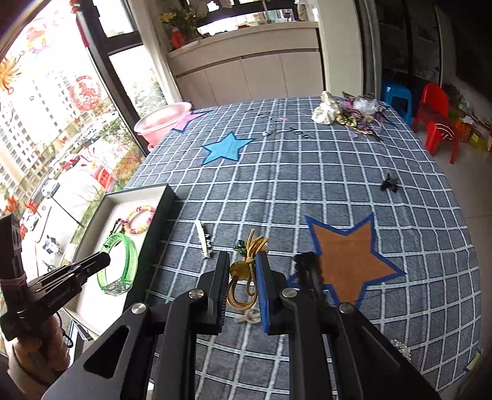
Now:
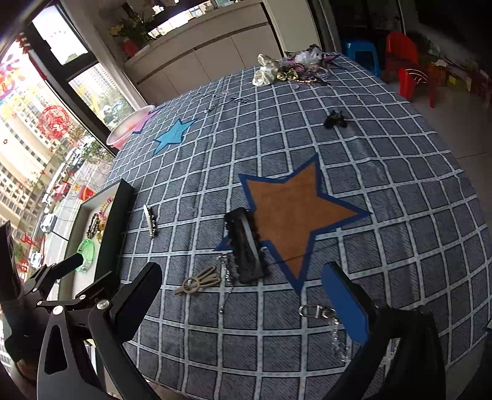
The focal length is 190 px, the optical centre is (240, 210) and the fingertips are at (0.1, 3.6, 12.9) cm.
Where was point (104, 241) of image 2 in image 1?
[144, 248]
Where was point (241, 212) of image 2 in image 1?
[311, 256]
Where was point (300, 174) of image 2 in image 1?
[359, 230]
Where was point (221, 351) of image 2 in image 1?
[275, 375]
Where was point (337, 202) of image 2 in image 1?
[384, 260]
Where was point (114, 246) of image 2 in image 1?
[152, 254]
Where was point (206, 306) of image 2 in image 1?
[267, 335]
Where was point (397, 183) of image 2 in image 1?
[426, 251]
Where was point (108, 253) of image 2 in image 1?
[145, 261]
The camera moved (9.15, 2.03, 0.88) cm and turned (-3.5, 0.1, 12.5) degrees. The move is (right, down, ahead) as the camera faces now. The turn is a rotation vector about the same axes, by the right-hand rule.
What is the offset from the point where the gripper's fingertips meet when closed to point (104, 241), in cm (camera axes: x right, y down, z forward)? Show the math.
Match in image 1: (144, 248)
Lens distortion: too large to triangulate
Depth ≈ 24.9 cm
Right of the camera ≈ -22.3 cm
Down from the camera ≈ 5.1 cm
Offset = (right, down, depth) − fingertips = (-22.3, 5.1, 24.9) − (0.1, 3.6, 12.9) = (-22.4, 1.5, 12.0) cm
Between the fingers? no
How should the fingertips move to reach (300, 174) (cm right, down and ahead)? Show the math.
Match in image 1: (359, 230)
Lens distortion: too large to triangulate
Depth ≈ 21.1 cm
Right of the camera ≈ 7.0 cm
Down from the camera ≈ -4.2 cm
Offset = (right, down, depth) − fingertips = (7.0, -4.2, 21.1) − (0.1, 3.6, 12.9) = (6.9, -7.8, 8.2) cm
Between the fingers? no
